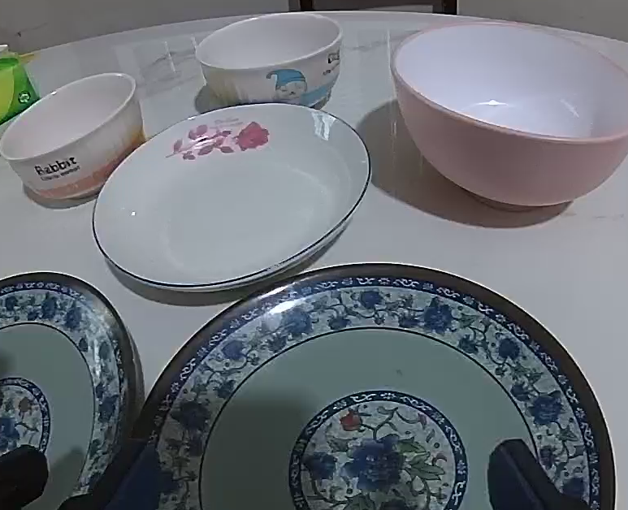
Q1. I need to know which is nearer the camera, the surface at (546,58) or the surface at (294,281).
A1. the surface at (294,281)

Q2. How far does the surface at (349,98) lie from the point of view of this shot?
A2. ~406 mm

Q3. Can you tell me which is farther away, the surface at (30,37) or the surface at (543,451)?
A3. the surface at (30,37)

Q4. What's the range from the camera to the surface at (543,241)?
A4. ~274 mm

